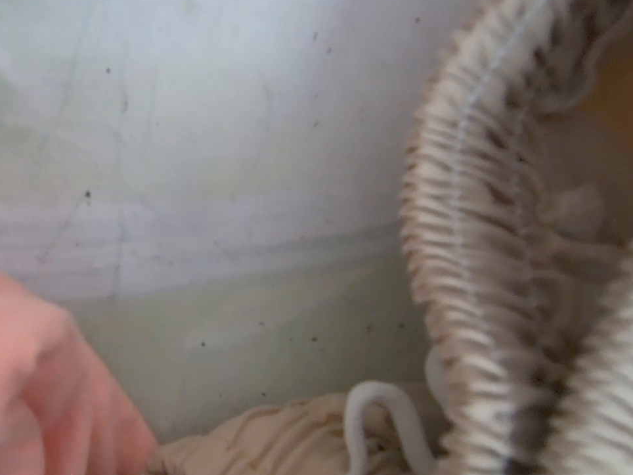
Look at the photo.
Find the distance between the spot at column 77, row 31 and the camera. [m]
approx. 0.080 metres
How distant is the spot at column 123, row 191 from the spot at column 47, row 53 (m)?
approx. 0.028 metres
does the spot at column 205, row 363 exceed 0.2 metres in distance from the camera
nope
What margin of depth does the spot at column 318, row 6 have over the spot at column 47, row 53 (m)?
approx. 0.022 metres
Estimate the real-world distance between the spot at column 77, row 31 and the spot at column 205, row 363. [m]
approx. 0.069 metres
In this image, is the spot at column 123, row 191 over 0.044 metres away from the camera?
yep
